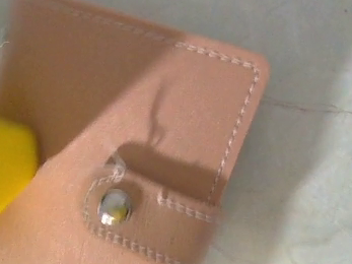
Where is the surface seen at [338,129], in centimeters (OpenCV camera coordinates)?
(4.6, 0.0, 11.9)

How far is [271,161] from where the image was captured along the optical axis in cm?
12.3

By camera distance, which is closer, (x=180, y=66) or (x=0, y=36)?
(x=180, y=66)

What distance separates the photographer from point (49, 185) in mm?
119

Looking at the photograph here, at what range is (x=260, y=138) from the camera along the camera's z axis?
0.123 meters

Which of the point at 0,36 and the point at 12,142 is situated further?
the point at 0,36

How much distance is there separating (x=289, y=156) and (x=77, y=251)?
70 millimetres

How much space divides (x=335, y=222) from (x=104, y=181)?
0.070 metres

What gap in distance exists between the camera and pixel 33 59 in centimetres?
11.8

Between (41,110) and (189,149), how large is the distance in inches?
1.83

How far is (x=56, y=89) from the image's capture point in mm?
117

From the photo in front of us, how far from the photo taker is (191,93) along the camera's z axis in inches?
4.33

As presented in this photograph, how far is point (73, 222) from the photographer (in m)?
0.118

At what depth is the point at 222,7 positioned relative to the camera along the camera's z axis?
4.75 inches

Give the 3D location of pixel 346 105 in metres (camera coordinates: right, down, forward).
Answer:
(0.047, -0.007, 0.118)

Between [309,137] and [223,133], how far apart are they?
0.093ft

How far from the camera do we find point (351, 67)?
0.383 ft

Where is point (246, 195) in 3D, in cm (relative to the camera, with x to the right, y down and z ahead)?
(2.1, 2.0, 12.5)

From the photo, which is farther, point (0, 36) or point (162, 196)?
point (0, 36)

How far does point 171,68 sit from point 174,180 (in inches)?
1.20

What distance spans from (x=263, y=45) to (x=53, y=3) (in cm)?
6.1
